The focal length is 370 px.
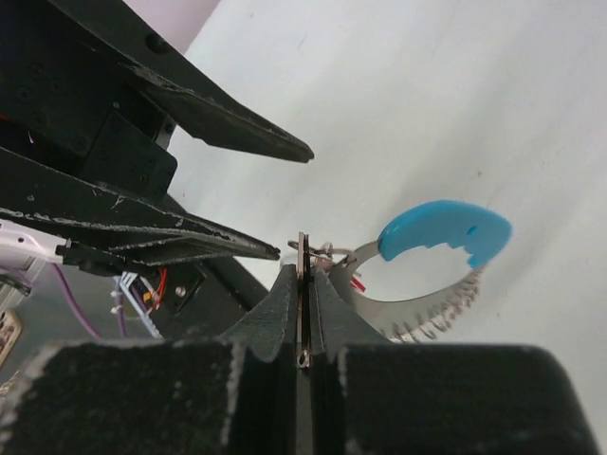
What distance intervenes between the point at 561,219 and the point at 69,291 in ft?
2.40

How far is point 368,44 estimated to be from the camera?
0.50 meters

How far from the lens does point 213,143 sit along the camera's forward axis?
0.661 feet

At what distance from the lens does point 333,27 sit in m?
0.54

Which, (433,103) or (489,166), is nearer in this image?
(489,166)

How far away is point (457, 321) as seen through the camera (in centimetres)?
35.4

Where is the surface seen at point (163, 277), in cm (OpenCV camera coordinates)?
(-20.9, 6.9, 53.5)

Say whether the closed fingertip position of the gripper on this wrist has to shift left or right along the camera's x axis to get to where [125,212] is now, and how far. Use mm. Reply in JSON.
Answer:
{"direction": "left", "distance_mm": 70}

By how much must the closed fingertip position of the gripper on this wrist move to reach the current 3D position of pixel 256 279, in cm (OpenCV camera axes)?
(-6.4, 4.6, 32.6)

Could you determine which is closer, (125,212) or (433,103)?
(125,212)

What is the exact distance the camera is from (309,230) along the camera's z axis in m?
0.46

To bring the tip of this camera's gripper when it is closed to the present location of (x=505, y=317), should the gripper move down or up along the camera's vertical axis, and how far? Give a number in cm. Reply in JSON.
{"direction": "down", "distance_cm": 6.3}

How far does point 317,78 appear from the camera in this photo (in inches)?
20.56

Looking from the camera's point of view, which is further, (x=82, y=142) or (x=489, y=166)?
(x=489, y=166)

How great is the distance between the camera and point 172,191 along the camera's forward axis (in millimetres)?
600

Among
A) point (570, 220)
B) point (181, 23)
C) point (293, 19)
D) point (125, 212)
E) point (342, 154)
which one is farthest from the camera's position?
point (181, 23)

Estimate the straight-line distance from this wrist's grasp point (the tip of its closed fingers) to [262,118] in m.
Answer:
0.07

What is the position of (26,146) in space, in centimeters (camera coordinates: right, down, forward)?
(-11.8, -3.5, 15.4)

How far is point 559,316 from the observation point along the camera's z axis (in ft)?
1.05

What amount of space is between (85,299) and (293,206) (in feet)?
1.36

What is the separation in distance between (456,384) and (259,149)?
167 mm

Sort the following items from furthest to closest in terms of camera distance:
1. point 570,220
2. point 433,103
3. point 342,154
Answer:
point 342,154, point 433,103, point 570,220

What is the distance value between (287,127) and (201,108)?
0.37 meters

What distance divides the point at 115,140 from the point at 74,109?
2.2 cm

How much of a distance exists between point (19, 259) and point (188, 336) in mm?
467

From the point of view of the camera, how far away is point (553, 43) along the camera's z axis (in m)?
0.39

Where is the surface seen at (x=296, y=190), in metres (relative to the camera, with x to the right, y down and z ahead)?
(-0.015, -0.052, 0.485)
